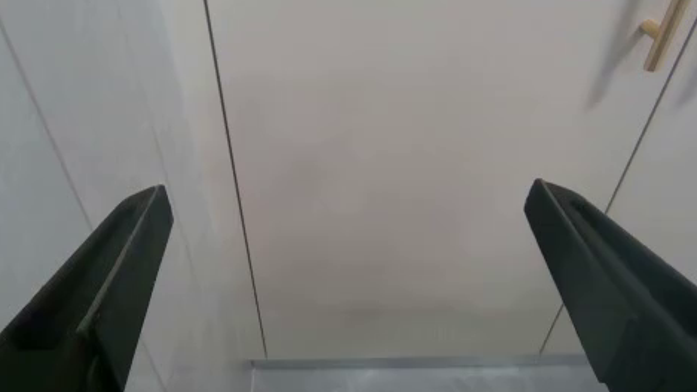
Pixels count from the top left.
[INFO] the point at (358, 30) depth from viewpoint: 432 mm.
[INFO] spatial distance the point at (358, 30) to the point at (495, 158): 202 mm.
[INFO] the point at (660, 159) depth: 535 mm.
[INFO] depth of the point at (357, 165): 521 mm.
[INFO] the point at (358, 164) depth estimate: 520 mm.
